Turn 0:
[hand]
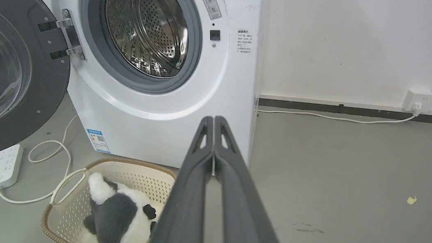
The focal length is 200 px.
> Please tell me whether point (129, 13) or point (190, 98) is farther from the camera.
Point (129, 13)
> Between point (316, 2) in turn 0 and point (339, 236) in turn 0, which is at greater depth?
Point (316, 2) in turn 0
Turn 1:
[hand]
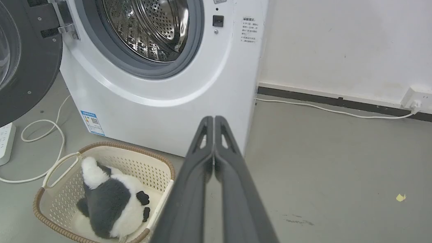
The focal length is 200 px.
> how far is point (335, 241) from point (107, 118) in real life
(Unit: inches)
30.6 inches
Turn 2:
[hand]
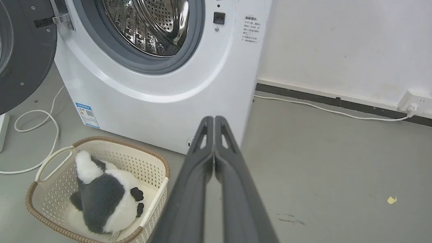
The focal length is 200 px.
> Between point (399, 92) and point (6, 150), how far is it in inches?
63.1 inches
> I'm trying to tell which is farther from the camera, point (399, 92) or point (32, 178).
Point (399, 92)
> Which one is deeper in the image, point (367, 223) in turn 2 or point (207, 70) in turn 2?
Point (367, 223) in turn 2
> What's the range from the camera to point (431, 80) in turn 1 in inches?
32.5 inches
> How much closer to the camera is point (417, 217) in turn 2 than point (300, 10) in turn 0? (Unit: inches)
7.5 inches
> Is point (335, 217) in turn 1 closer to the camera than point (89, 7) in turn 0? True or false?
False
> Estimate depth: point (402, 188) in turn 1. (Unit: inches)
26.2 inches
